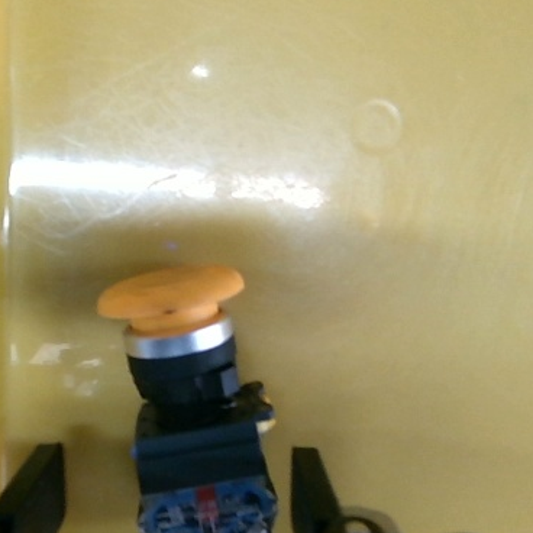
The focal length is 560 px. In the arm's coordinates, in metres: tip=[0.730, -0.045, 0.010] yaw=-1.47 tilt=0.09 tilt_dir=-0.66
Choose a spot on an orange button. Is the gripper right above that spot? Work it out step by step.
Orange button: pixel (178, 399)
Spot straight below the gripper: (181, 474)
Offset right in the picture ≈ -0.001 m
Offset up in the picture ≈ 0.027 m
Picture right, in the arm's axes = (cos(yaw), sin(yaw)) = (cos(-1.47), sin(-1.47)) = (0.101, -0.995)
Picture up, in the arm's axes = (-sin(yaw), cos(yaw)) = (0.995, 0.101)
Move = offset right · picture right + offset up · picture up = -0.001 · (0.101, -0.995) + 0.027 · (0.995, 0.101) = (0.027, 0.004) m
Target = tip + move = (0.730, -0.045) + (0.027, 0.004) = (0.757, -0.041) m
Length of the move = √(0.027² + 0.004²) = 0.027 m
Lined up (within 0.02 m)? 0.027 ≥ 0.02, so no
